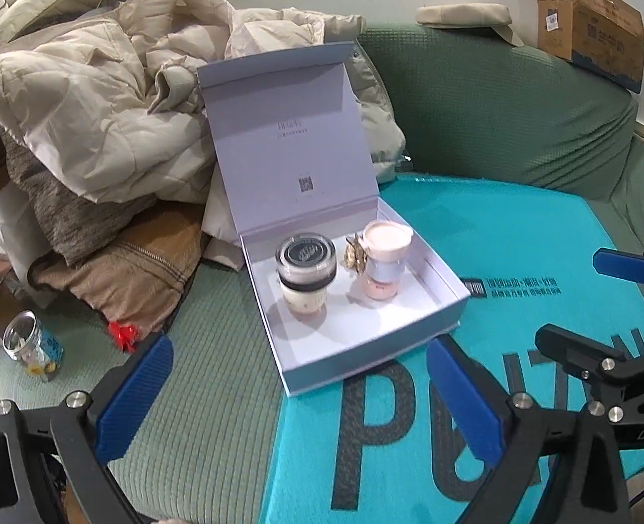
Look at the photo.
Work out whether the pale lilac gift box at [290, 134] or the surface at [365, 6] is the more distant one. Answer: the surface at [365, 6]
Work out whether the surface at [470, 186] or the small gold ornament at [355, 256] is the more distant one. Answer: the surface at [470, 186]
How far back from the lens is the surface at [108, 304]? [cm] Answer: approx. 34.6 cm
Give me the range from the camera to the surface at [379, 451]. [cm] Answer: approx. 25.3 cm
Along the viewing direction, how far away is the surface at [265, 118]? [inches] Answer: approx. 15.2 in
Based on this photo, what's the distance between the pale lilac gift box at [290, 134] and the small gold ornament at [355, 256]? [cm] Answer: approx. 19.3 cm
